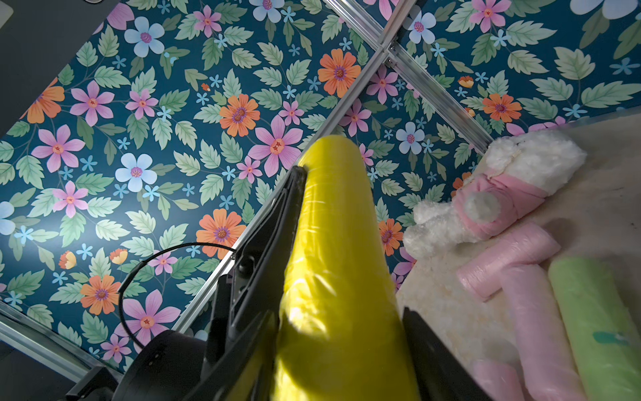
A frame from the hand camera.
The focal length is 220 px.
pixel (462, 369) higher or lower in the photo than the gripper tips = lower
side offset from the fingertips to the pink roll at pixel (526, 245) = 0.279 m right
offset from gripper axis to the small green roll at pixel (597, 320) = 0.254 m right, then 0.109 m down
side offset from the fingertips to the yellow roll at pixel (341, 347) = 0.003 m right
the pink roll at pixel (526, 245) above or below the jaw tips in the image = above
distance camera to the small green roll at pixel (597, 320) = 0.214 m
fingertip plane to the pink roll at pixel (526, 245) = 0.199 m
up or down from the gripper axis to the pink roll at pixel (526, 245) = down
